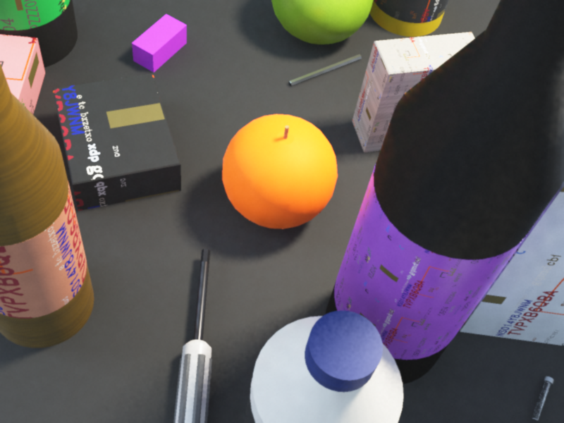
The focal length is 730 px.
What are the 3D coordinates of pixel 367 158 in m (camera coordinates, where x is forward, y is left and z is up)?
(0.538, -0.063, 0.039)

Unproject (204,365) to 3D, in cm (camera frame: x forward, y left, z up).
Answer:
(41.8, 4.5, -8.8)

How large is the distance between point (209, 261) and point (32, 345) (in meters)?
0.12

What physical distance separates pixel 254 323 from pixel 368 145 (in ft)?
0.54

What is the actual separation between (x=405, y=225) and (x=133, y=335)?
0.20m

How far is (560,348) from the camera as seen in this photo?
1.531 feet

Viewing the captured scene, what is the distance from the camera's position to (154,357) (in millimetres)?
435

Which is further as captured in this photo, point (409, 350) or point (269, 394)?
point (409, 350)

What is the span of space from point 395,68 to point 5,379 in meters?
0.30

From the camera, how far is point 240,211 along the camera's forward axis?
0.47 meters

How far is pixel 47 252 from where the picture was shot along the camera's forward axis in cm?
35.7

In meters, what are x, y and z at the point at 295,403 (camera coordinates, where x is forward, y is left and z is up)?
(0.306, -0.006, -0.080)

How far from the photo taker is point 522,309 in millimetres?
434

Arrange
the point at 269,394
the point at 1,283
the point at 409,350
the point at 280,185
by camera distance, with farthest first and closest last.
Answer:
the point at 280,185, the point at 409,350, the point at 1,283, the point at 269,394

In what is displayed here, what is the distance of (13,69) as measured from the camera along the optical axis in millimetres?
503

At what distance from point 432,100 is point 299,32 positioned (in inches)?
11.94

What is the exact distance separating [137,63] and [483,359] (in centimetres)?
33.4

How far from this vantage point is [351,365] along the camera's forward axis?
287 millimetres

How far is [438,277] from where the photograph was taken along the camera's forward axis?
0.33 metres

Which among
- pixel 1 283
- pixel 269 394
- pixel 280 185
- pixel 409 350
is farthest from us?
pixel 280 185

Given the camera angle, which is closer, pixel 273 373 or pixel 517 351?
pixel 273 373

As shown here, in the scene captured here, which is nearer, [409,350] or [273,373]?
[273,373]

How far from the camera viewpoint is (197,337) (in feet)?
1.42
